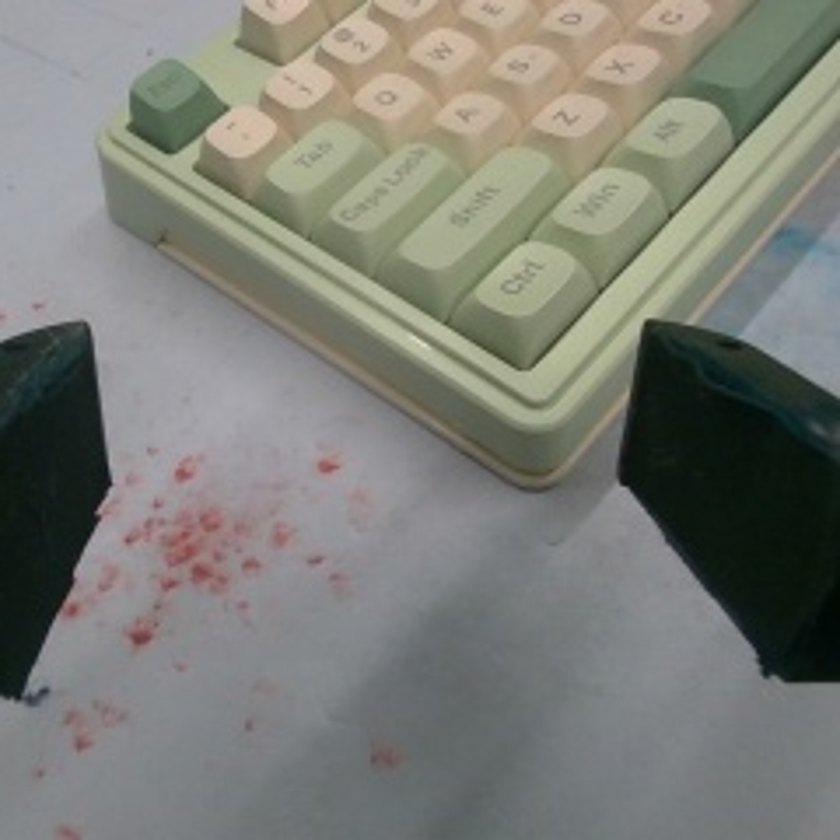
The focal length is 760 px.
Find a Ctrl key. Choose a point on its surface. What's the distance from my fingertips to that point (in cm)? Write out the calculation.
Where the fingertips would meet: at (359, 387), depth ≈ 10.8 cm
Ctrl key: at (533, 292), depth ≈ 13.6 cm
Ahead = object depth - fingertip depth = 13.6 - 10.8 = 2.8 cm
Right of the fingertips ≈ 3.2 cm
Down from the fingertips ≈ -1.8 cm
Straight-line distance = √(ahead² + right² + down²) = √(2.8² + 3.2² + (-1.8)²) = 4.6 cm
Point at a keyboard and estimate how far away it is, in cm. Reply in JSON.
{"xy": [470, 183], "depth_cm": 15.3}
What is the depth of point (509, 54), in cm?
17.1
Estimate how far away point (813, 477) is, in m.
0.07
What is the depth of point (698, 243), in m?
0.14
